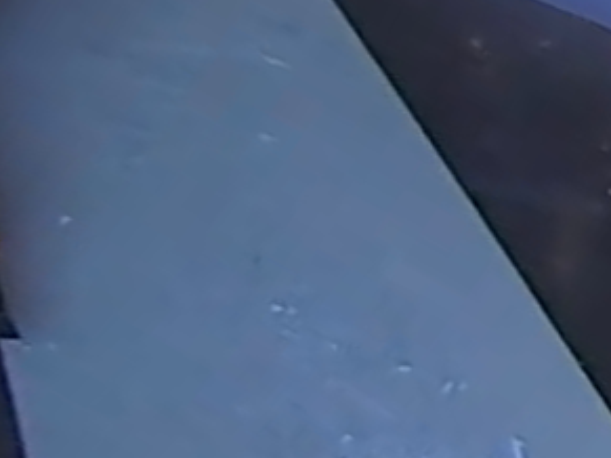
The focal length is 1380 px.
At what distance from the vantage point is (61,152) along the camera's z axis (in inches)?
16.28

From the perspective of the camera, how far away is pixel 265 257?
15.12 inches

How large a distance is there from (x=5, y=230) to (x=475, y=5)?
21.9cm

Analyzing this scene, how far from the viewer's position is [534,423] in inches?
13.14

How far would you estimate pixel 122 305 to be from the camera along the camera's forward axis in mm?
358

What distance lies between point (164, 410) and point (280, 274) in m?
0.06

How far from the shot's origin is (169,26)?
19.16 inches

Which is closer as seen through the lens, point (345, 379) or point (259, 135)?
point (345, 379)

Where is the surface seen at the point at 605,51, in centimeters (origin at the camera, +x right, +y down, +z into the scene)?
(10.8, -6.4, 49.6)

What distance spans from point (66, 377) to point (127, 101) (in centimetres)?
13.2

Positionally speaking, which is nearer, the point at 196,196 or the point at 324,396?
the point at 324,396

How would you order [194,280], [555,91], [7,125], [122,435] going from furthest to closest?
[555,91] > [7,125] > [194,280] > [122,435]

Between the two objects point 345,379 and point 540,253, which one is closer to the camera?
point 345,379

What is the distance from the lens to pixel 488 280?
14.73 inches

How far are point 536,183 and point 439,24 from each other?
0.10m

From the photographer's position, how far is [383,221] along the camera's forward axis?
15.58 inches

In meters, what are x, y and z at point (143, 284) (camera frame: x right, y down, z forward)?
(-0.042, 0.015, 0.365)

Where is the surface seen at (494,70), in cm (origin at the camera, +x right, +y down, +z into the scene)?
(6.5, -5.5, 48.0)

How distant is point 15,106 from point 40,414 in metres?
0.13

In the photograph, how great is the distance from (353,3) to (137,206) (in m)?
0.15

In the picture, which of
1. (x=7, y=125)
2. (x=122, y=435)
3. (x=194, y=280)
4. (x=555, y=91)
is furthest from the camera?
(x=555, y=91)

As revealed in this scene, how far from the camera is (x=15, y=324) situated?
1.131 ft

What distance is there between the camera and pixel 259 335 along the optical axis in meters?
0.36
